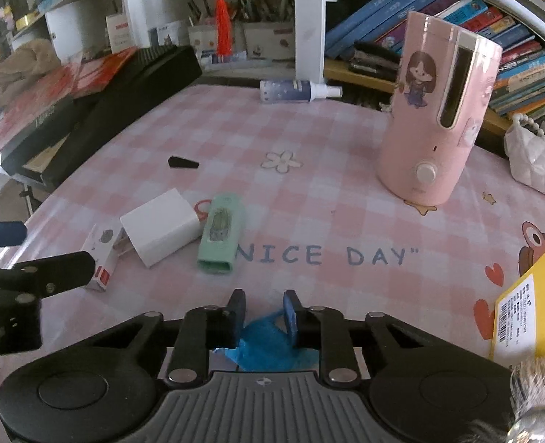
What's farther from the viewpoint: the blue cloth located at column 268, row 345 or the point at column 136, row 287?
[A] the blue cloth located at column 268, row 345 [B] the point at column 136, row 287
B
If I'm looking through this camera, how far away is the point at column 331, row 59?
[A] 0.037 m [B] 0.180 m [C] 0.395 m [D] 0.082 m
C
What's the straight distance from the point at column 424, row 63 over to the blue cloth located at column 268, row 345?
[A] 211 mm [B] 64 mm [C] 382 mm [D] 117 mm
A
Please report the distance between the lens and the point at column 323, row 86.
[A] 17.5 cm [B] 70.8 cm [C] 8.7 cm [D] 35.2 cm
D
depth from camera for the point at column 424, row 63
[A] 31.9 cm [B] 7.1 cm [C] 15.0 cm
C
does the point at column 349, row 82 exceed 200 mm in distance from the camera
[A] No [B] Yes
B
